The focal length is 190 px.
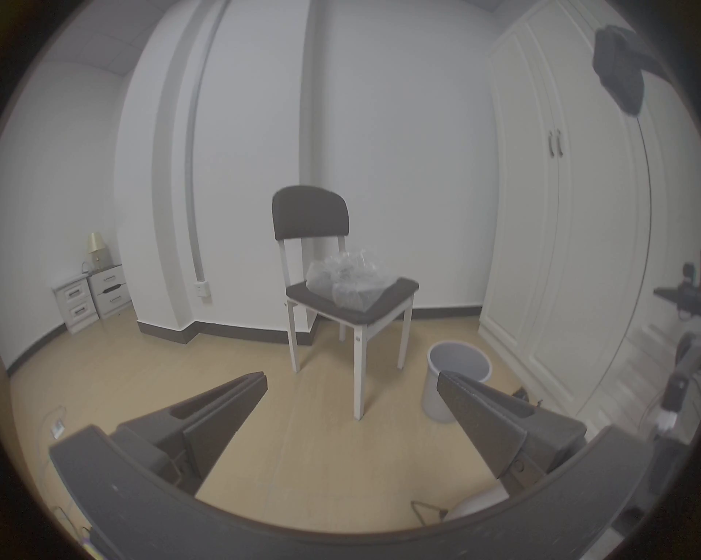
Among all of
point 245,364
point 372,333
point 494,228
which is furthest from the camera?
point 494,228

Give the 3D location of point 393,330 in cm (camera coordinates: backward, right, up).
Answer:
(-117.2, 28.2, -32.1)

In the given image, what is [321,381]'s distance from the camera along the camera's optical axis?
0.771 m

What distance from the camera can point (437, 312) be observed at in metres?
1.268

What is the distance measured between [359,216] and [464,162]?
0.765 metres

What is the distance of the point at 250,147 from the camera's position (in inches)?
28.03

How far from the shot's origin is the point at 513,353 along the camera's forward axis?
2.383 ft

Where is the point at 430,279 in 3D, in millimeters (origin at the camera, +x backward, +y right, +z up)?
(-1197, 535, 2)

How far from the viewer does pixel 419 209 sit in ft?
3.478

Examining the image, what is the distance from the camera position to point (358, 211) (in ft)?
3.518

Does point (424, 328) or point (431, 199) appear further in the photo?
point (424, 328)

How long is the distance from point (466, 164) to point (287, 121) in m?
1.054

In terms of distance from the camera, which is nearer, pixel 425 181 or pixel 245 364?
pixel 245 364

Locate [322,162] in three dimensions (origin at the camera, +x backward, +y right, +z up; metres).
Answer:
(-0.981, -0.158, 0.686)

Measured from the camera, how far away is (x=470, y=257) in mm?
1144

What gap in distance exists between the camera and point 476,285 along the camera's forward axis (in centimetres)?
120.4

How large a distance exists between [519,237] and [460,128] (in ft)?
2.540

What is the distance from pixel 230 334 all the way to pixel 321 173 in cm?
111.0

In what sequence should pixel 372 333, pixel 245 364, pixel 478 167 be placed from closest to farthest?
pixel 372 333 < pixel 245 364 < pixel 478 167

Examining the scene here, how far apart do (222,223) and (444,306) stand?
1479mm

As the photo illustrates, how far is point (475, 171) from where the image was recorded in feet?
3.157

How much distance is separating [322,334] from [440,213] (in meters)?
1.044

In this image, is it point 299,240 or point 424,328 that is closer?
point 299,240
